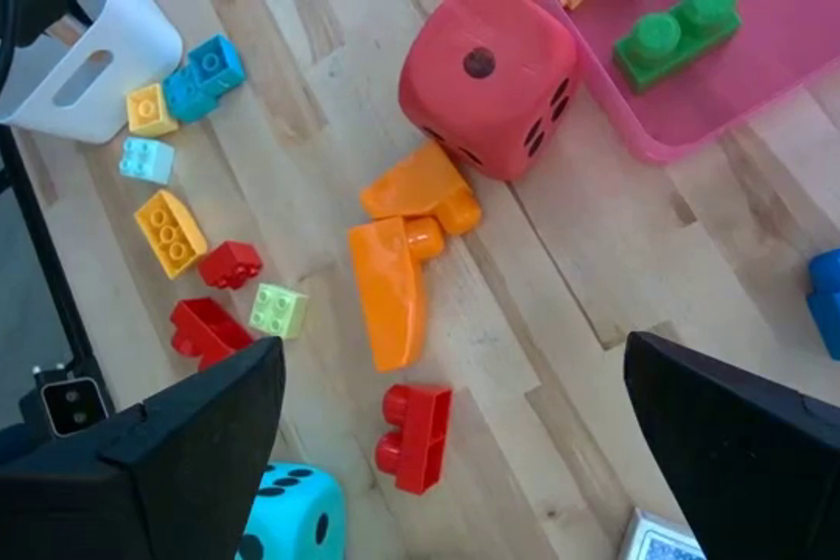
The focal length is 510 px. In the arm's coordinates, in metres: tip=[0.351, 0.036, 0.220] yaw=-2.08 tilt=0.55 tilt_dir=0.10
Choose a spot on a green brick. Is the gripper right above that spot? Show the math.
Green brick: pixel (675, 38)
Where the gripper would land: (555, 337)
Error right in the image ~ 0.071 m
Error up in the image ~ 0.167 m
Image right, in the arm's axes = (cos(yaw), sin(yaw)) = (cos(-2.08), sin(-2.08)) = (-0.487, -0.873)
Image up, in the arm's axes = (-sin(yaw), cos(yaw)) = (0.873, -0.487)
Move = error right * image right + error up * image up = 0.071 * (-0.487, -0.873) + 0.167 * (0.873, -0.487) = (0.111, -0.143) m
Goal = tip + move = (0.351, 0.036) + (0.111, -0.143) = (0.462, -0.107) m
Distance to move = sqrt(0.111**2 + (-0.143)**2) = 0.181 m
Lined up (within 0.02 m)? 0.181 >= 0.02, so no
